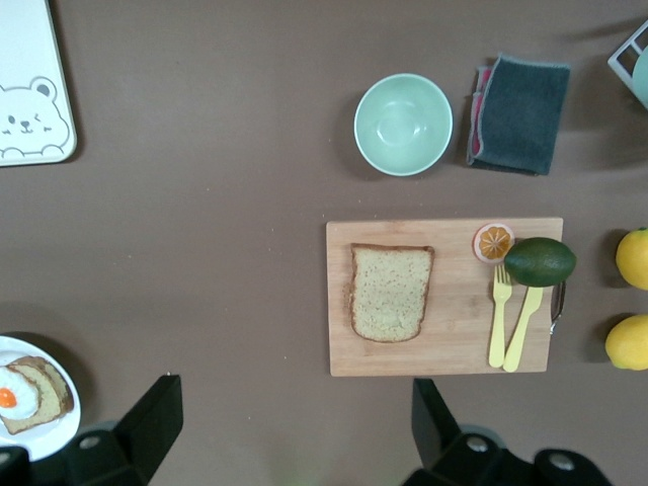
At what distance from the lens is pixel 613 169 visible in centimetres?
53.1

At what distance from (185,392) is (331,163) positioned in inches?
16.86

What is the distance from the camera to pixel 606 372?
23.50 inches

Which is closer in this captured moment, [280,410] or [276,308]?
[276,308]

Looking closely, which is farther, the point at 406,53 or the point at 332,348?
the point at 332,348

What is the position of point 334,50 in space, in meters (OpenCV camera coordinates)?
(0.011, -0.255, 0.510)

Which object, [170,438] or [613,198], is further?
[613,198]

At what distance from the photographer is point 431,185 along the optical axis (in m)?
0.545

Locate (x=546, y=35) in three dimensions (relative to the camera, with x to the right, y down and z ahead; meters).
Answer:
(0.283, -0.269, 0.499)

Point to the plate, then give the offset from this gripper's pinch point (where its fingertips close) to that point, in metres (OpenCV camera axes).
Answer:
[63,430], offset (-0.420, 0.245, 0.471)

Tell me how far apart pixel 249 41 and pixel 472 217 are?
15.15 inches

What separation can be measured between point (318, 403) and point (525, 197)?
0.439m

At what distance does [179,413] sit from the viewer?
151 mm

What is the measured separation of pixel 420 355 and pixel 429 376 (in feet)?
0.138

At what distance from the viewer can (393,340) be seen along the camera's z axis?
22.48 inches

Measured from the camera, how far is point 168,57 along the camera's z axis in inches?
20.37

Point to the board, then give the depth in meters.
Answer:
(446, 297), 0.569 meters

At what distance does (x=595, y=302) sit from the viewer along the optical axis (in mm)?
573

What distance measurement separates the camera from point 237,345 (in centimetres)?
60.6
